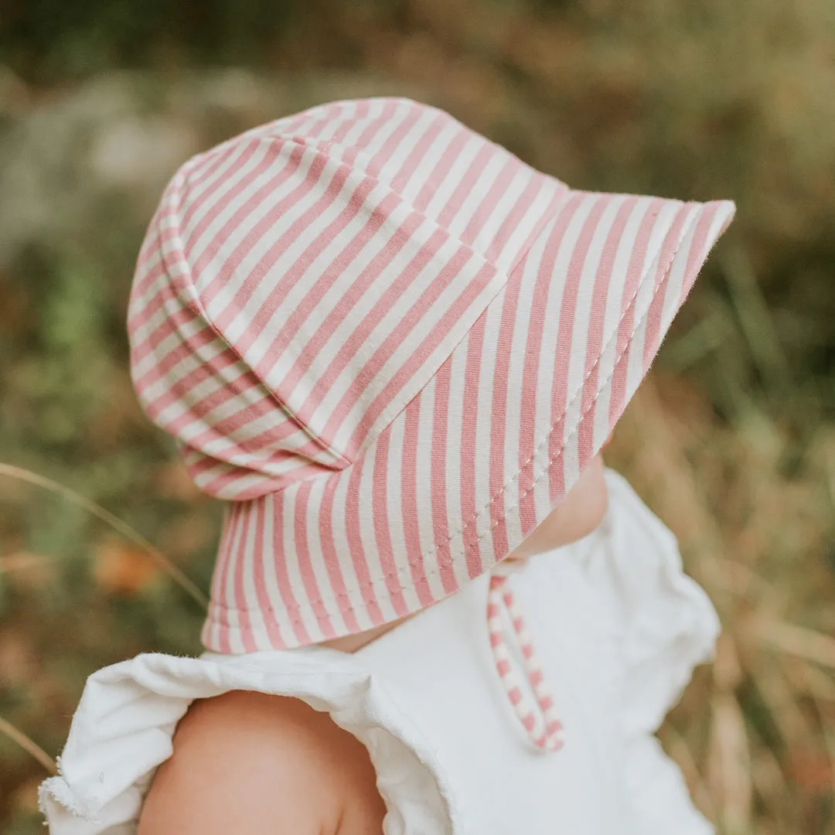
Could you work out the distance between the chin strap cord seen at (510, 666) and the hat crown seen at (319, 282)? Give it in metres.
My estimate is 0.178 m.
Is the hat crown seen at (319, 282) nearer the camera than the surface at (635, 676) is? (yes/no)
yes
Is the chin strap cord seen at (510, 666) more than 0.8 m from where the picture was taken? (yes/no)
no
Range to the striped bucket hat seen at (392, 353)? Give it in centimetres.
It's about 46.6 cm away.
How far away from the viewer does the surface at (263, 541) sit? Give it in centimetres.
Maybe 49.0 cm.
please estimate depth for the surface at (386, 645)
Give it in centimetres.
Roughly 51.4 cm.
